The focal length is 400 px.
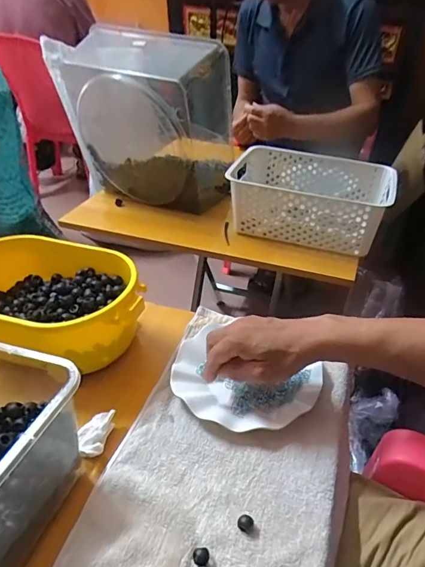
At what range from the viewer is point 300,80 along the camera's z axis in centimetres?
142.2

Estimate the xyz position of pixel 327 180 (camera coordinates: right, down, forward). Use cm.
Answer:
(25.4, -21.9, 90.1)

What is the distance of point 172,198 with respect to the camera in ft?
2.988

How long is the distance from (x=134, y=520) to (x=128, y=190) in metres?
0.729

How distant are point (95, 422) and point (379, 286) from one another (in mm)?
816

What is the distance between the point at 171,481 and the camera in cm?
39.8

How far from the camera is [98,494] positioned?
1.280 ft

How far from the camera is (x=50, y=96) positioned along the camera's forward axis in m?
1.885

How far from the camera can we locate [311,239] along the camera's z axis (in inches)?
31.23

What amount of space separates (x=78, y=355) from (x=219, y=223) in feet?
1.454

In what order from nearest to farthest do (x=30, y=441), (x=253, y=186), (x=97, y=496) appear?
(x=30, y=441) < (x=97, y=496) < (x=253, y=186)

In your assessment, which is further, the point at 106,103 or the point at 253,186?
the point at 106,103

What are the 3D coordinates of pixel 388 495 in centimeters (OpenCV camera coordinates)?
(20.8, 25.0, 42.8)

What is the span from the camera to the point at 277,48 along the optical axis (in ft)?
4.365

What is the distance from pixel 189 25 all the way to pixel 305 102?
1.805 ft

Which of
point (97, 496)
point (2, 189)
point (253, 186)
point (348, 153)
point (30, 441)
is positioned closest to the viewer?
point (30, 441)

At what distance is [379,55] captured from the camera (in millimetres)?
1435

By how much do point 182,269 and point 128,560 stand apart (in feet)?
4.281

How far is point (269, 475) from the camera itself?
0.399 m

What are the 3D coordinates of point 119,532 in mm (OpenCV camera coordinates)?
(-87, 233, 359)

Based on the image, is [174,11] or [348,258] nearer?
[348,258]

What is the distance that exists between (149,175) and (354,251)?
1.446 feet

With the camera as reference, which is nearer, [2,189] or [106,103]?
[106,103]
